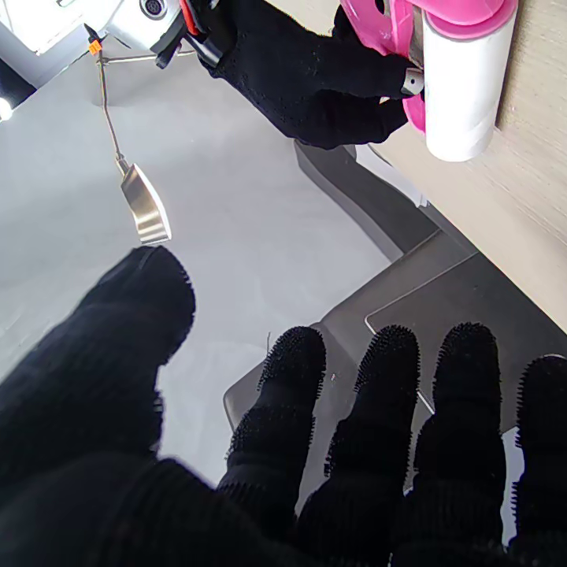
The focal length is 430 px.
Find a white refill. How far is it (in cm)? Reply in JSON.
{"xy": [464, 61], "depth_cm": 21.6}
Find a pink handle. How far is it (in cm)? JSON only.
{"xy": [383, 32], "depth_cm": 26.9}
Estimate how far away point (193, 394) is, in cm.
57.3
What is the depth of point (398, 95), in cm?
26.5
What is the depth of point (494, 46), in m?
0.21
